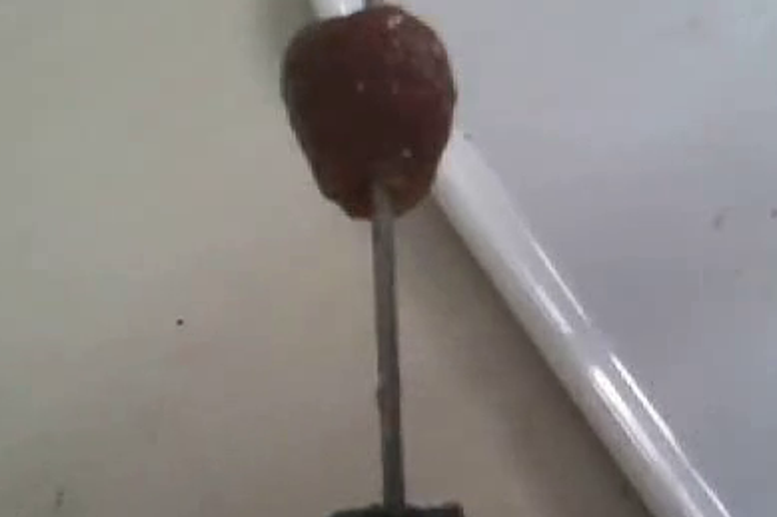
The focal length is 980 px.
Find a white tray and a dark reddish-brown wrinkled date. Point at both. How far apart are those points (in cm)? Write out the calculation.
White tray: at (706, 74), depth ≈ 28.0 cm
Dark reddish-brown wrinkled date: at (368, 80), depth ≈ 10.9 cm
Difference across the image ≈ 10.3 cm
Depth difference = 28.0 - 10.9 = 17.1 cm
Total distance = sqrt(difference across the image^2 + depth difference^2) = sqrt(10.3^2 + 17.1^2) = 20.0 cm
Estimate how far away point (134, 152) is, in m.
0.265
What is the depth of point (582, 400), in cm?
24.6
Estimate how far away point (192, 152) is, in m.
0.266
